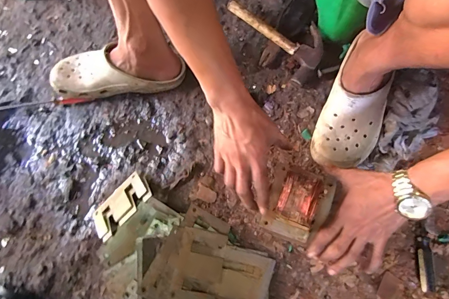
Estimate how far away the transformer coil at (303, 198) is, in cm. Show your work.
Opposite edges: (310, 171), (289, 241)
Physical size ≈ 11.0 cm
Apparent size = sqrt((310 - 289)^2 + (241 - 171)^2) = 73 px
Focal length ≈ 310 px
Distance from the camera = focal length * physical size / apparent size = 310 * 11.0 / 73 = 46.7 cm
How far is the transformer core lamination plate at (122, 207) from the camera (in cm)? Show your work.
Opposite edges: (96, 231), (146, 181)
Physical size ≈ 13.0 cm
Apparent size = sqrt((146 - 96)^2 + (231 - 181)^2) = 71 px
Distance from the camera = focal length * physical size / apparent size = 310 * 13.0 / 71 = 56.8 cm
